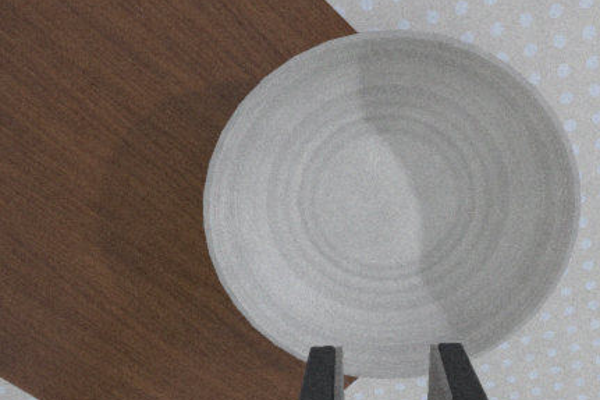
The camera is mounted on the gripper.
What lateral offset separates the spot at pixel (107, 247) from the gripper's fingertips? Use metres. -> 0.16 m to the left
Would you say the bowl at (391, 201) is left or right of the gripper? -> Right
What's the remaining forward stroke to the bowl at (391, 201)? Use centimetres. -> 13 cm
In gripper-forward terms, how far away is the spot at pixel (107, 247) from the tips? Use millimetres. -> 138 mm
